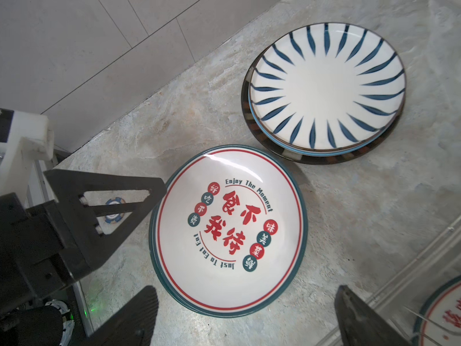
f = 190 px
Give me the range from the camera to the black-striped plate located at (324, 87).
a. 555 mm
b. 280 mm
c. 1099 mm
b
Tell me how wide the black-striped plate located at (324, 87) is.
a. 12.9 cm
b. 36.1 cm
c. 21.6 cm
c
